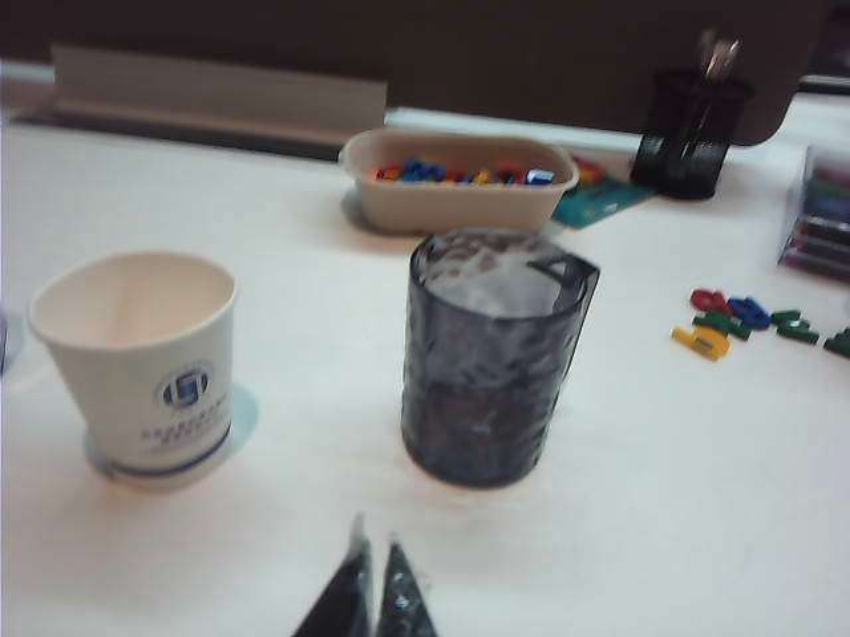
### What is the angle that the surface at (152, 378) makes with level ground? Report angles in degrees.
85

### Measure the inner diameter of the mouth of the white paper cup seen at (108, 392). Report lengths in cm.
6.7

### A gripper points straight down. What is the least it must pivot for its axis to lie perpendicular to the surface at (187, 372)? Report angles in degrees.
84

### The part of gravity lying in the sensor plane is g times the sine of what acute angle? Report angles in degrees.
54

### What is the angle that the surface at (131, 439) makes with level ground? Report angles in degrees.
85

